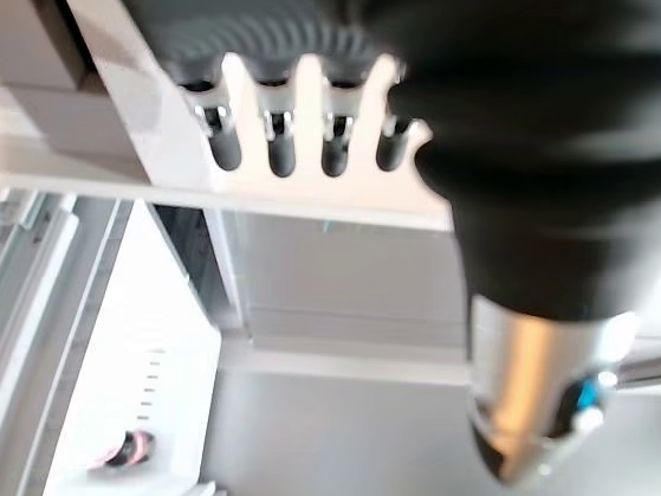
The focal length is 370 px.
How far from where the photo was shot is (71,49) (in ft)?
0.649

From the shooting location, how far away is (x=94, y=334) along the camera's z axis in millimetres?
272

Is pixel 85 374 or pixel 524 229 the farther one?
pixel 85 374

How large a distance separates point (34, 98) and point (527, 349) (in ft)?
0.900

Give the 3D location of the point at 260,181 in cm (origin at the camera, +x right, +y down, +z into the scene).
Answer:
(-4.4, -4.1, 23.5)

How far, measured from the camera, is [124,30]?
0.512 feet

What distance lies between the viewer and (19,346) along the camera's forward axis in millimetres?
259

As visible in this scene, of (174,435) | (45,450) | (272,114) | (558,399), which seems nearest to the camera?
(558,399)

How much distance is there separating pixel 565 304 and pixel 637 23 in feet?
0.153

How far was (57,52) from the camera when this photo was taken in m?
0.191

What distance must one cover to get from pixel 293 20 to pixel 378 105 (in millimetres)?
151

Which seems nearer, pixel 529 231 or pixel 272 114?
pixel 529 231

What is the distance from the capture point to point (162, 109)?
187 millimetres

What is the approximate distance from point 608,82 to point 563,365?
60 millimetres

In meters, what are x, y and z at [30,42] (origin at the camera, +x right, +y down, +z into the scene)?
(-0.149, -0.102, 0.188)

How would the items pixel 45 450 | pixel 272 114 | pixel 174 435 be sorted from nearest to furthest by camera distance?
pixel 272 114, pixel 45 450, pixel 174 435

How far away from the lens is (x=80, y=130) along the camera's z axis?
231 millimetres

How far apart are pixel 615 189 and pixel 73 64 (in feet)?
0.808

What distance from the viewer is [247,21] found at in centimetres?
7.7

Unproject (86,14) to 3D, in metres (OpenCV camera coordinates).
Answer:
(-0.096, -0.092, 0.151)

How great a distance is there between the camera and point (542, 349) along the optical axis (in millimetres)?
82

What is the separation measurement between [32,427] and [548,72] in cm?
32.5

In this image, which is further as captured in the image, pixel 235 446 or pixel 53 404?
pixel 235 446
